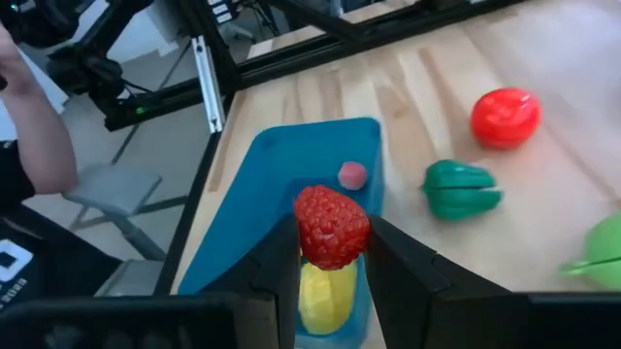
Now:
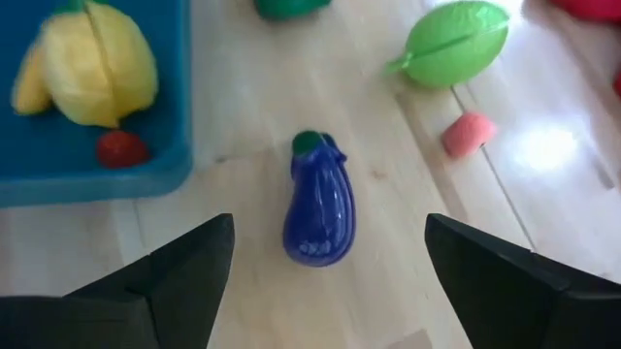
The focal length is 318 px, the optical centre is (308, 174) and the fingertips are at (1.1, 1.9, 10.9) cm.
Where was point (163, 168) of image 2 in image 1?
[341, 336]
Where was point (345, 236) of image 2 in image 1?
out of view
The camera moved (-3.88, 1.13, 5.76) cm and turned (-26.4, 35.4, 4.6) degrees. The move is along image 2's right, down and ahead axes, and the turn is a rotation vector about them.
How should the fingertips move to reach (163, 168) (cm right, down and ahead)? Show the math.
Same point in image 1: (341, 336)
Lens distortion: small, but the point shifts too little to triangulate reliably
Estimated depth ~ 13.8 cm
Right of the camera = (x - centre x) * depth / focal length = (163 - 308) * 13.8 / 318 = -6.3 cm
Down from the camera = (y - centre y) * depth / focal length = (168 - 174) * 13.8 / 318 = -0.3 cm
From the fingertips = (right, down, depth) - fingertips = (-6.3, -0.3, 13.8) - (1.1, 1.9, 10.9) = (-7.4, -2.2, 2.9) cm
Would the fingertips close on that exact spot? no
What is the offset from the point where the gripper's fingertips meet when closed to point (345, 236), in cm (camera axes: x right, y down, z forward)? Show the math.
Same point in image 1: out of view, so can't triangulate
Estimated depth ~ 15.2 cm
Right of the camera = (x - centre x) * depth / focal length = (345 - 308) * 15.2 / 318 = 1.8 cm
Down from the camera = (y - centre y) * depth / focal length = (236 - 174) * 15.2 / 318 = 3.0 cm
From the fingertips = (right, down, depth) - fingertips = (1.8, 3.0, 15.2) - (1.1, 1.9, 10.9) = (0.7, 1.1, 4.3) cm
Would the fingertips close on that exact spot? no
